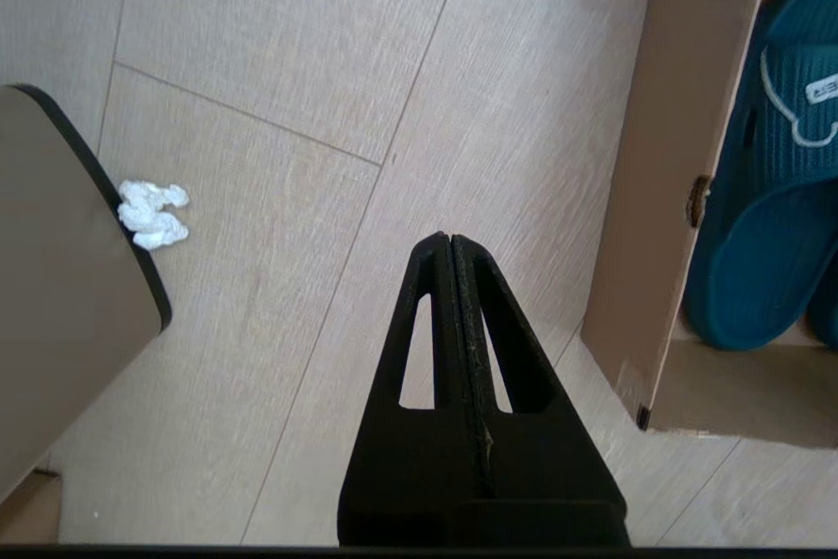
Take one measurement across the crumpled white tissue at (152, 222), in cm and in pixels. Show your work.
Physical span ≈ 5.2 cm
Edges: (152, 250), (153, 183)
Span in pixels = √((153 - 152)² + (250 - 183)²) = 67 px
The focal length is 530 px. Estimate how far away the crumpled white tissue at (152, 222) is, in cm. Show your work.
Depth = focal length · physical span / span in pixels = 530 · 5.2 / 67 = 41.1 cm
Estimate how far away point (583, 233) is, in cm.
41.5
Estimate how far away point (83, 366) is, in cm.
33.3
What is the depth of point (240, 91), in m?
0.378
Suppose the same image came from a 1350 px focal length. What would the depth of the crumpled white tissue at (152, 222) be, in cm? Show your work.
Depth = focal length · physical span / span in pixels = 1350 · 5.2 / 67 = 104.8 cm
